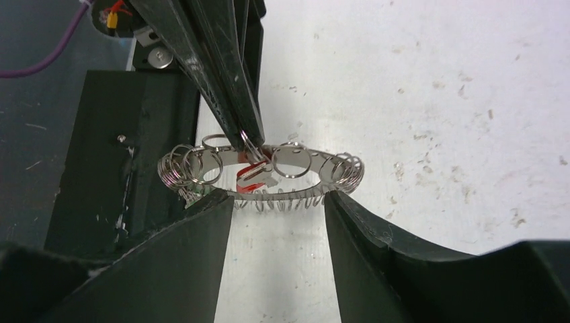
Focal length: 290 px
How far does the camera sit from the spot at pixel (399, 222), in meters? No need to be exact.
0.30 meters.
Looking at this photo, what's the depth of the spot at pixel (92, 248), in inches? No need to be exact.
11 inches.
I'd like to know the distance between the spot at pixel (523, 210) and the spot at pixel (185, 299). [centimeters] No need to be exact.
37 centimeters.
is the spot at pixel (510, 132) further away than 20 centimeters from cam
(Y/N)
Y.
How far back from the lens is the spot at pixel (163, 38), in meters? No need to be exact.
0.12 meters.
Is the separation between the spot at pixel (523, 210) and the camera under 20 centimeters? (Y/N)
N.
